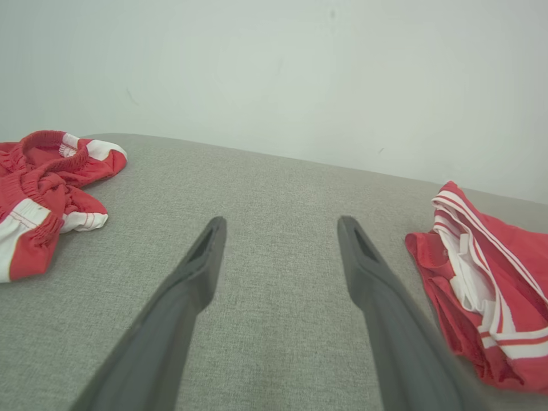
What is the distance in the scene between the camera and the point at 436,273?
24.4cm

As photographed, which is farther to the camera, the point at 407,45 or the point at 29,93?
the point at 29,93

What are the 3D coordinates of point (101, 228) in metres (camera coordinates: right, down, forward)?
(-0.158, 0.021, 0.252)

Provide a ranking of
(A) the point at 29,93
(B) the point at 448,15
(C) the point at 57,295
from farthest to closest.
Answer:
(A) the point at 29,93, (B) the point at 448,15, (C) the point at 57,295

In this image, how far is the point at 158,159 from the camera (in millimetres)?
393

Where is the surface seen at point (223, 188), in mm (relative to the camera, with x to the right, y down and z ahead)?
(-60, -20, 336)

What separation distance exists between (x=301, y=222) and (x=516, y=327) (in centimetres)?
19.7

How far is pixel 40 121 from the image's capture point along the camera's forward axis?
25.80 inches

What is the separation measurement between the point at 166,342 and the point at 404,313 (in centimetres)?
5.7

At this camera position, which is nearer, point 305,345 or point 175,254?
point 305,345

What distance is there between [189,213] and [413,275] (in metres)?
0.23

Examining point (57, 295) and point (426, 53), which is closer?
point (57, 295)

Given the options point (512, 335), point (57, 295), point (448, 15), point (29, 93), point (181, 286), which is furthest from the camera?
point (29, 93)

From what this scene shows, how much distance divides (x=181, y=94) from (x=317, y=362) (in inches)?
23.91

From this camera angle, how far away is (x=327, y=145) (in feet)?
2.15

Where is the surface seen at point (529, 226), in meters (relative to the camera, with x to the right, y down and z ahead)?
(0.373, 0.030, 0.378)

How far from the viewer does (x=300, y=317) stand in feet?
0.67

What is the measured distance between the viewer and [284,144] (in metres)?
0.66

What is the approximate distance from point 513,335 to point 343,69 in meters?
0.56

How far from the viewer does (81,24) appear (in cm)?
55.9

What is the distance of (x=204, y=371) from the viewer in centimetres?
16.8

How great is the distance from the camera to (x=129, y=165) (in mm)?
362

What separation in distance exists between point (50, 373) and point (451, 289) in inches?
11.76
